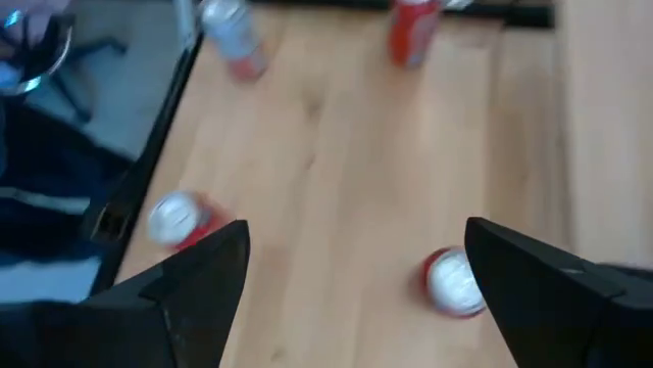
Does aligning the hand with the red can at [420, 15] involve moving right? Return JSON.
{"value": true}

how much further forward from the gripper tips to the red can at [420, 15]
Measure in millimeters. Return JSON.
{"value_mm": 368}

